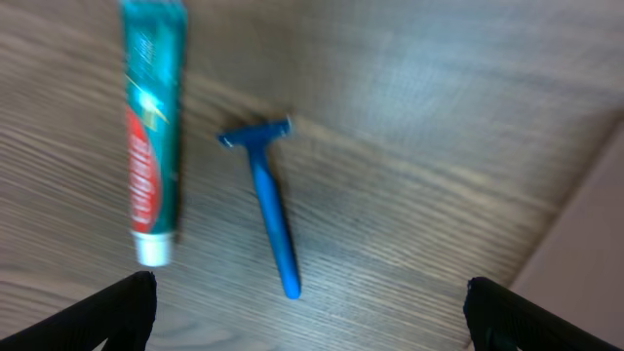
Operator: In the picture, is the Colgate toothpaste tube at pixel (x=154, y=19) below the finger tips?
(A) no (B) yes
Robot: A
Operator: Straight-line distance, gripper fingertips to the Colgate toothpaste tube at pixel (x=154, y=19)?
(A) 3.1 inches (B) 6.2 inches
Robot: B
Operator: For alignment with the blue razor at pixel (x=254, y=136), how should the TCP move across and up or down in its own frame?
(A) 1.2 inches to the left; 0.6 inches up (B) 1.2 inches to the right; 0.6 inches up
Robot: A
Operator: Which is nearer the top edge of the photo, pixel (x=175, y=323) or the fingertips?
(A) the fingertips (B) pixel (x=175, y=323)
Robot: A
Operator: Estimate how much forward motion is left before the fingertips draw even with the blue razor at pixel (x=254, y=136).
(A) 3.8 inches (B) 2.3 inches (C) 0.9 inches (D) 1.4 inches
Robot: A
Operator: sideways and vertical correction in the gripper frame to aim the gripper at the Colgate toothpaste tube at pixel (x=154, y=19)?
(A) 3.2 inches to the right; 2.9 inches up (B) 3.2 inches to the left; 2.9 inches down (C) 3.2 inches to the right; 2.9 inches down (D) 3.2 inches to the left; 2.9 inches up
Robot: D
